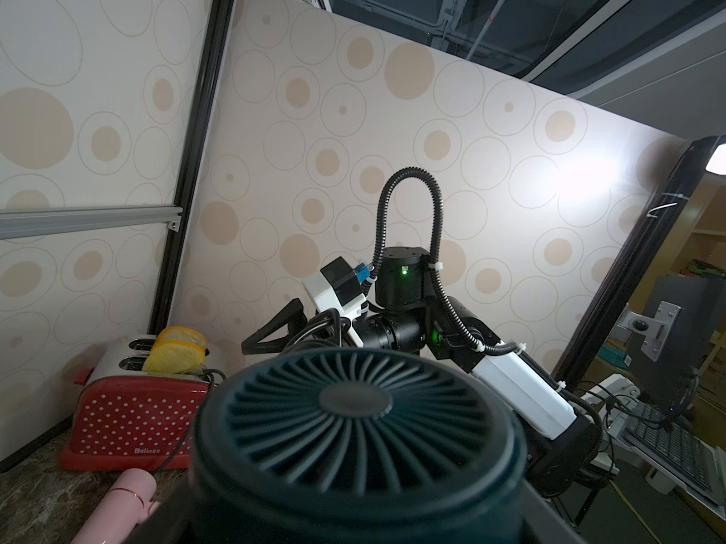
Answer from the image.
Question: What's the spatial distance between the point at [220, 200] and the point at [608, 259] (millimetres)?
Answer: 926

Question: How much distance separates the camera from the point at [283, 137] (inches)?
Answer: 28.2

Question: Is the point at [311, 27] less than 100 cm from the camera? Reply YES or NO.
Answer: YES.

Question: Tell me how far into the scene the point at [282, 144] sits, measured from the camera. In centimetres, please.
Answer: 72.1

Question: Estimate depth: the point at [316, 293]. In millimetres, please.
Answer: 283

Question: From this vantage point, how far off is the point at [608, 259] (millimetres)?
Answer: 710

